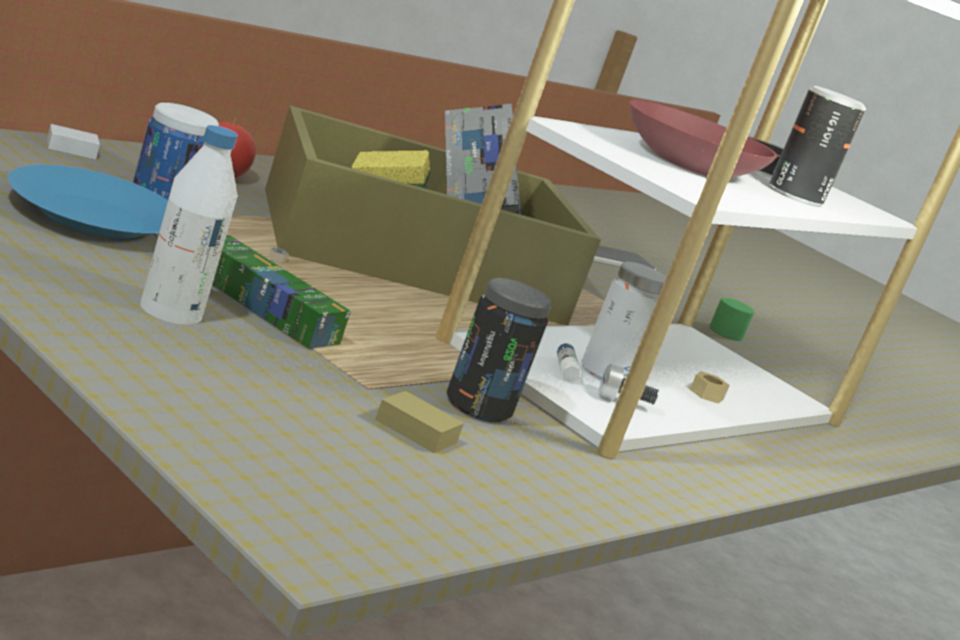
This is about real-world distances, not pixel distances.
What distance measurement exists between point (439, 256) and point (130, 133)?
1.859 ft

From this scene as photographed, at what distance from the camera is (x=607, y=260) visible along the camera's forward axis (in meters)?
2.088

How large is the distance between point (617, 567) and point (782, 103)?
1.404 metres

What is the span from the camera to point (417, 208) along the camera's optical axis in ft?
5.324

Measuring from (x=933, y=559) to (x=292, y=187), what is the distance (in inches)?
99.29

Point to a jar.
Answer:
(499,350)

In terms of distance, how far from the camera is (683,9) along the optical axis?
389.1 cm

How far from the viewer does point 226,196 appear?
4.211ft

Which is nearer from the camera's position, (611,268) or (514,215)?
(514,215)

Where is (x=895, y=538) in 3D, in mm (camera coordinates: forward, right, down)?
(3607, 1105, 581)

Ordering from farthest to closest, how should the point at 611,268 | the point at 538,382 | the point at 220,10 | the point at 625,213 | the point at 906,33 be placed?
the point at 220,10, the point at 906,33, the point at 625,213, the point at 611,268, the point at 538,382

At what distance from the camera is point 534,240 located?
5.479 feet

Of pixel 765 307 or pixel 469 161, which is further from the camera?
pixel 765 307

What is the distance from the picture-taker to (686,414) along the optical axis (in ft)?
4.983

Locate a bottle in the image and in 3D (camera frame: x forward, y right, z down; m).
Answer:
[193,232], at (1.282, -0.271, -0.083)

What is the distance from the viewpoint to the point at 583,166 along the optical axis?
2.695m

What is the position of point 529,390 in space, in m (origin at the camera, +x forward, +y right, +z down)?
(1.439, 0.053, 0.075)

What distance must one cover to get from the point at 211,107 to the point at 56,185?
1.677 feet

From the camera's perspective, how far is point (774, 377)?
177.0 centimetres
